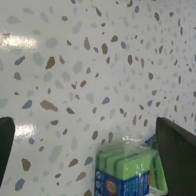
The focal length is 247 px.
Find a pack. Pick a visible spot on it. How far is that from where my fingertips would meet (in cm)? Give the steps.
Where the fingertips would meet: at (83, 120), depth: about 14.8 cm
Pack: at (128, 188), depth: about 37.0 cm
Ahead = object depth - fingertip depth = 37.0 - 14.8 = 22.2 cm
Right of the fingertips: about 5.5 cm
Down from the fingertips: about 14.0 cm
Distance = sqrt(ahead^2 + right^2 + down^2) = sqrt(22.2^2 + 5.5^2 + 14.0^2) = 26.8 cm
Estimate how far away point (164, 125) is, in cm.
12.9
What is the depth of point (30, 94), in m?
0.321
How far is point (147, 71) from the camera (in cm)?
50.4
